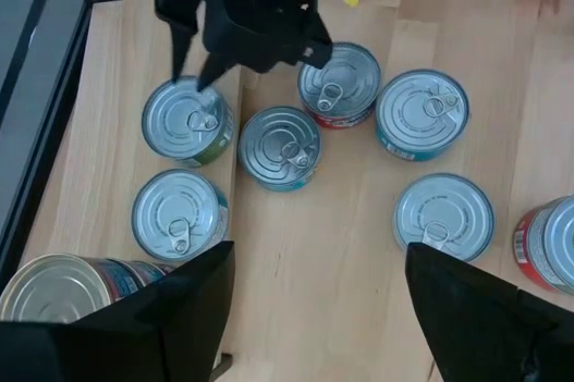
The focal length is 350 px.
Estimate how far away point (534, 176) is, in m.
0.338
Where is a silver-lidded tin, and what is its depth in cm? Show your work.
Position in the image: (186, 114)
Edge pixels: (147, 101), (229, 142)
Apparent size = √((229 - 147)² + (142 - 101)²) = 92 px
Real size ≈ 9.0 cm
Depth = focal length · real size / apparent size = 350 · 9.0 / 92 = 34.2 cm
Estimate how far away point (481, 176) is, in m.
0.346
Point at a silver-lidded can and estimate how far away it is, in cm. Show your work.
Position in the image: (281, 136)
Edge pixels: (279, 107), (279, 191)
Apparent size = 191 - 107 = 84 px
Real size ≈ 8.8 cm
Depth = focal length · real size / apparent size = 350 · 8.8 / 84 = 36.7 cm
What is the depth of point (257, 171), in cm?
36.0
